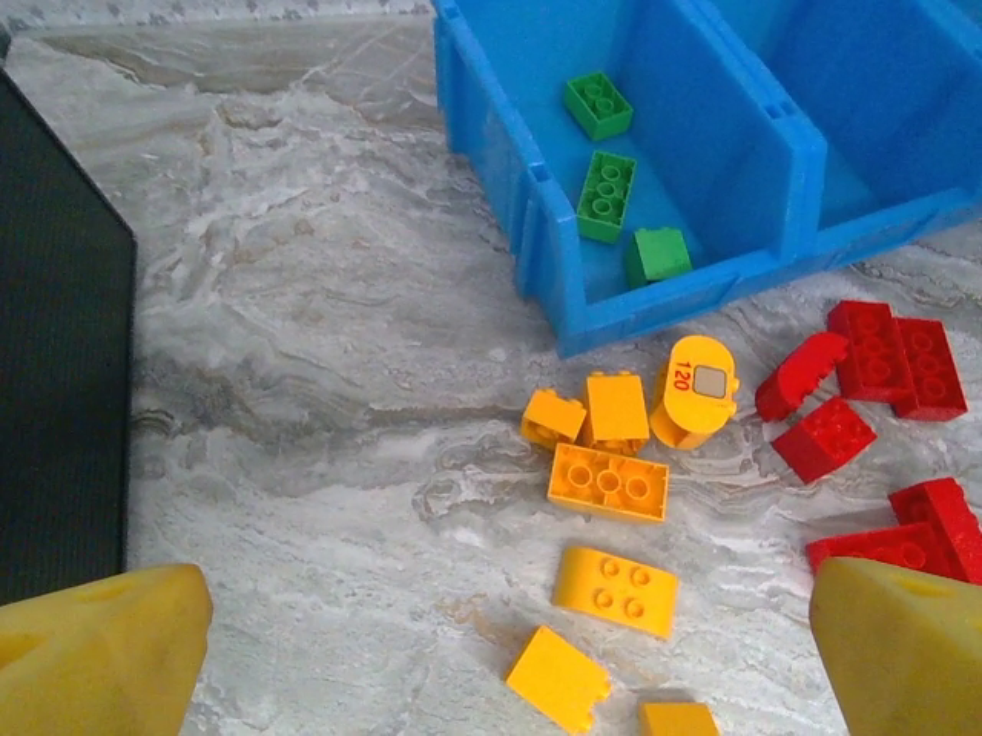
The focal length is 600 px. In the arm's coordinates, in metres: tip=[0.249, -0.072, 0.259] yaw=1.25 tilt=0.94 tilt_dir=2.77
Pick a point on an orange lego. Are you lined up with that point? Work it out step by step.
Orange lego: pixel (605, 586)
Going straight down, the gripper lands at: (479, 659)
Error right in the image ≈ 0.064 m
Error up in the image ≈ 0.033 m
Image right, in the arm's axes = (cos(yaw), sin(yaw)) = (cos(1.25), sin(1.25)) = (0.315, 0.949)
Image up, in the arm's axes = (-sin(yaw), cos(yaw)) = (-0.949, 0.315)
Move = error right * image right + error up * image up = 0.064 * (0.315, 0.949) + 0.033 * (-0.949, 0.315) = (-0.011, 0.071) m
Target = tip + move = (0.249, -0.072) + (-0.011, 0.071) = (0.238, -0.001) m
Length of the move = sqrt((-0.011)^2 + 0.071^2) = 0.072 m
Lined up (within 0.02 m)? 0.072 >= 0.02, so no
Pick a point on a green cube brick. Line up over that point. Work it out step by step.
Green cube brick: pixel (655, 256)
Going straight down, the gripper lands at: (479, 659)
Error right in the image ≈ 0.107 m
Error up in the image ≈ 0.229 m
Image right, in the arm's axes = (cos(yaw), sin(yaw)) = (cos(1.25), sin(1.25)) = (0.315, 0.949)
Image up, in the arm's axes = (-sin(yaw), cos(yaw)) = (-0.949, 0.315)
Move = error right * image right + error up * image up = 0.107 * (0.315, 0.949) + 0.229 * (-0.949, 0.315) = (-0.184, 0.174) m
Target = tip + move = (0.249, -0.072) + (-0.184, 0.174) = (0.065, 0.102) m
Length of the move = sqrt((-0.184)^2 + 0.174^2) = 0.253 m
Lined up before the move (within 0.02 m)? 0.253 >= 0.02, so no
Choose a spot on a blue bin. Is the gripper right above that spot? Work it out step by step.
Blue bin: pixel (803, 137)
Going straight down, the gripper lands at: (479, 659)
Error right in the image ≈ 0.170 m
Error up in the image ≈ 0.252 m
Image right, in the arm's axes = (cos(yaw), sin(yaw)) = (cos(1.25), sin(1.25)) = (0.315, 0.949)
Image up, in the arm's axes = (-sin(yaw), cos(yaw)) = (-0.949, 0.315)
Move = error right * image right + error up * image up = 0.170 * (0.315, 0.949) + 0.252 * (-0.949, 0.315) = (-0.186, 0.241) m
Target = tip + move = (0.249, -0.072) + (-0.186, 0.241) = (0.063, 0.169) m
Length of the move = sqrt((-0.186)^2 + 0.241^2) = 0.304 m
Lined up (within 0.02 m)? 0.304 >= 0.02, so no
